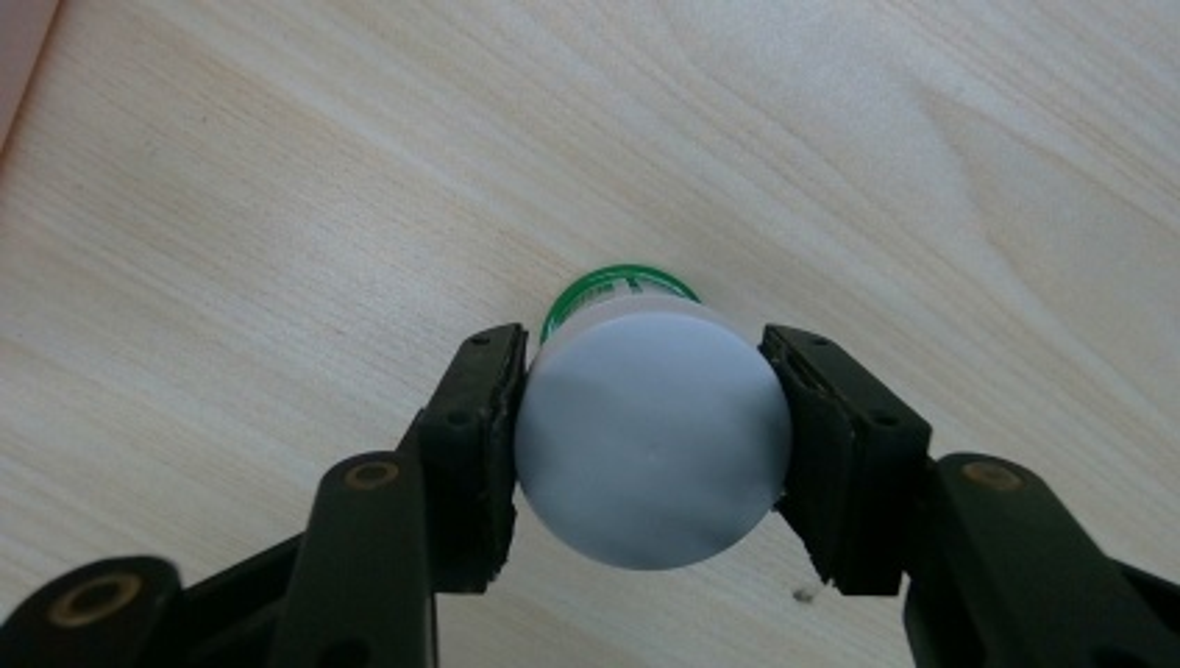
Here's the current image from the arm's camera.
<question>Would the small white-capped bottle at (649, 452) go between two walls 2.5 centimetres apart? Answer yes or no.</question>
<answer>No.</answer>
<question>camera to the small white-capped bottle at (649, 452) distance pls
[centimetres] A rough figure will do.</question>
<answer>8 centimetres.</answer>
